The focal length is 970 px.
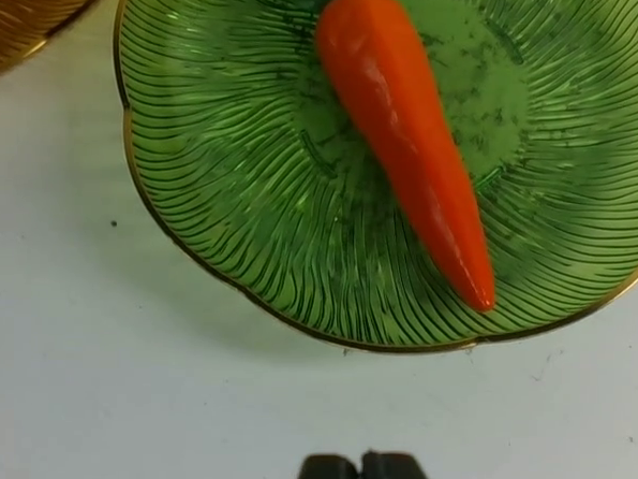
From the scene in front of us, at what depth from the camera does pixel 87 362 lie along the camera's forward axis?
0.390m

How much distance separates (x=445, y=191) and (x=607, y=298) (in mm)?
72

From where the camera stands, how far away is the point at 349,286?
0.379 meters

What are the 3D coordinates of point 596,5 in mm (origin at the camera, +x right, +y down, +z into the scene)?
(116, -97, 411)

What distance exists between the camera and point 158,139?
0.390m

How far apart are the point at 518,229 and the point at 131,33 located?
6.90 inches

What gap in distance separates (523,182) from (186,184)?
5.52 inches

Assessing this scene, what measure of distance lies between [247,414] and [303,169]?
102mm

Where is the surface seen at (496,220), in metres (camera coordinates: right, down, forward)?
(0.073, -0.008, 0.401)

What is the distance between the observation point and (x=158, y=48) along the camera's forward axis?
0.398 m

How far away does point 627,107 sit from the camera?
0.401 meters

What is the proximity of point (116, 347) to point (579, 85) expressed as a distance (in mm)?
221

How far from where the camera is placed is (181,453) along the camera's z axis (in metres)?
0.382

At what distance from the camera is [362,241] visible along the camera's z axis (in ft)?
1.275

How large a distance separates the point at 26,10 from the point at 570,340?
0.264 m

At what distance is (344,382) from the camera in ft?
1.285

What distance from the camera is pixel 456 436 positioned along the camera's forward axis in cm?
38.8

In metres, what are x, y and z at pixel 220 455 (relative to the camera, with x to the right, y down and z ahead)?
(-0.039, 0.086, 0.382)
